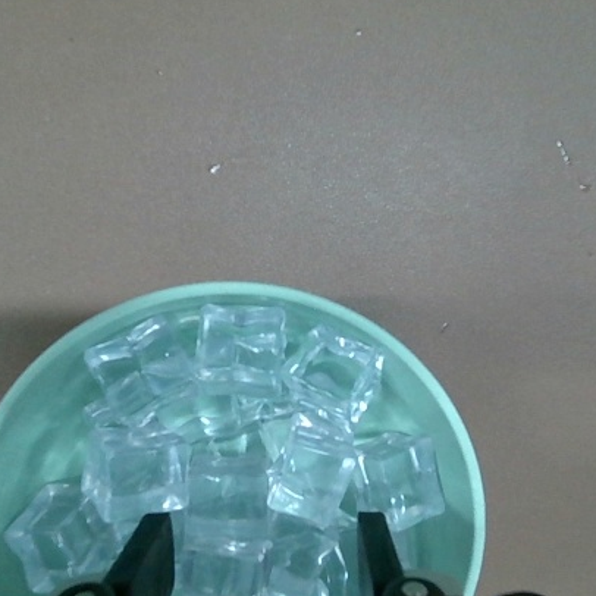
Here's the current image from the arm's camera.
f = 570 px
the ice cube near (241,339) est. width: 0.024 meters
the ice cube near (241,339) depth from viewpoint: 0.161 meters
